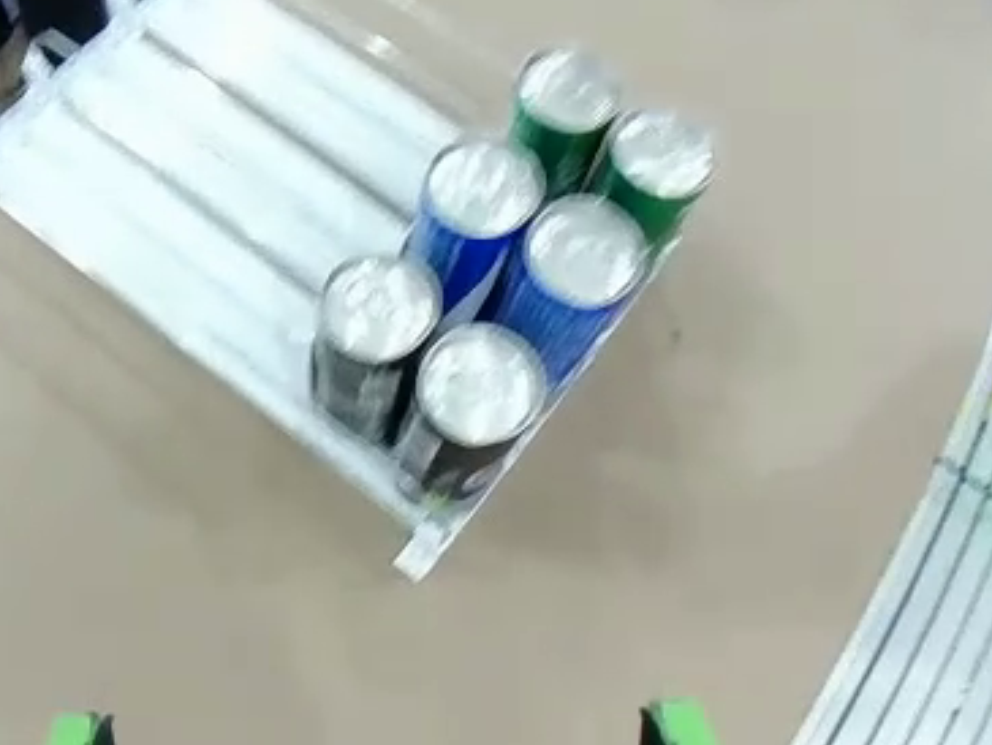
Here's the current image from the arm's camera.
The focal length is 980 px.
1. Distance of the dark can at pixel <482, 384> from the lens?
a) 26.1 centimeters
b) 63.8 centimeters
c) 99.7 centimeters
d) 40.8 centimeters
d
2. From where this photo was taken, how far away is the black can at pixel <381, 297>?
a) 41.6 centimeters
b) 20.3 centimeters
a
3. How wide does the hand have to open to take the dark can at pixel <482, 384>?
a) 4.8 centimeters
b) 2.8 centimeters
a
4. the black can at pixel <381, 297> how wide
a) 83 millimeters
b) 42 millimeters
b
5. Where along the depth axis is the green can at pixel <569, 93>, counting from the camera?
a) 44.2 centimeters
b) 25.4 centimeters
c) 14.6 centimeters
a
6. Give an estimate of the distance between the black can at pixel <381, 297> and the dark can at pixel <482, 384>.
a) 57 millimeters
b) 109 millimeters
a
